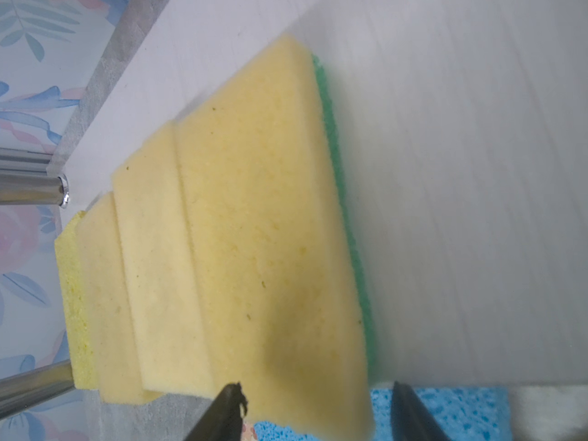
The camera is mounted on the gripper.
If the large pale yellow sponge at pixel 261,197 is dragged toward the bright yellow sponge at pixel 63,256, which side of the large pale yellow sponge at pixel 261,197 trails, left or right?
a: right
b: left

a

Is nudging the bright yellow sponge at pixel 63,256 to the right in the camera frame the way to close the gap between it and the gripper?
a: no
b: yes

b

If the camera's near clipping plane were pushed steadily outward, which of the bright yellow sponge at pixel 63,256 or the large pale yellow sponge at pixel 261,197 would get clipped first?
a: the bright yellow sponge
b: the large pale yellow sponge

b

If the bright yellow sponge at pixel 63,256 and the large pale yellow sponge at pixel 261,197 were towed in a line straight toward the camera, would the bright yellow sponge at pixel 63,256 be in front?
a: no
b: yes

a

